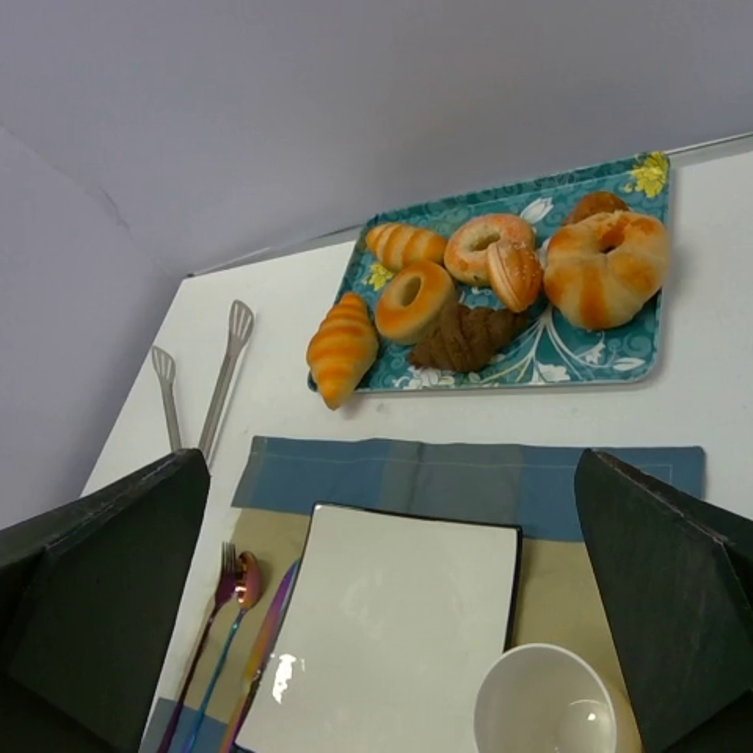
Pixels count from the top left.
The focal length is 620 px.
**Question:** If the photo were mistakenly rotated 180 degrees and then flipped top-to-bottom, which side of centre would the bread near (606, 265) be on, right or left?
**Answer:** Left

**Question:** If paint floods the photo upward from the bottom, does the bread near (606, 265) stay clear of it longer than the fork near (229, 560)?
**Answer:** Yes

